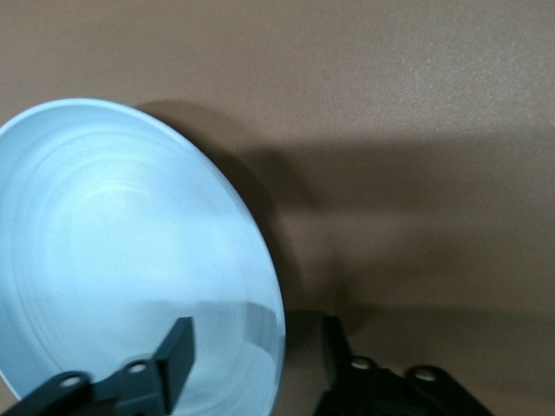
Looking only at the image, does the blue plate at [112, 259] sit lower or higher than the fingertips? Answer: higher
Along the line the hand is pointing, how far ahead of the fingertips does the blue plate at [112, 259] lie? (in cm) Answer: about 3.5 cm
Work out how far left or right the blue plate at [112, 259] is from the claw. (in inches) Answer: left by 3.4 in
